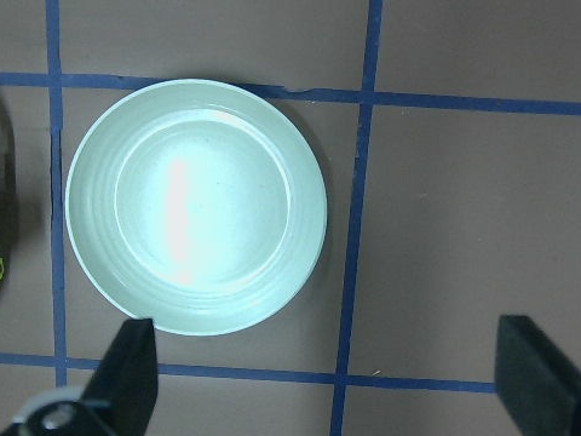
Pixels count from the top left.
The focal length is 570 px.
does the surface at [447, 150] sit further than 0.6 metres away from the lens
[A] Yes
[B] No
B

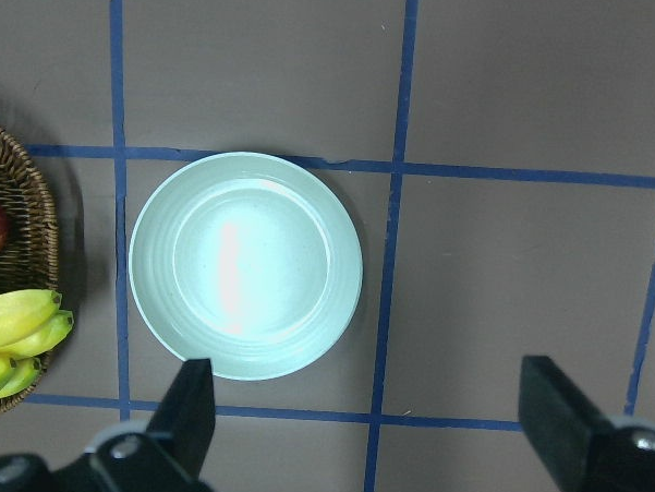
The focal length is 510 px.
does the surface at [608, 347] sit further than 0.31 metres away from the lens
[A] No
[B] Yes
B

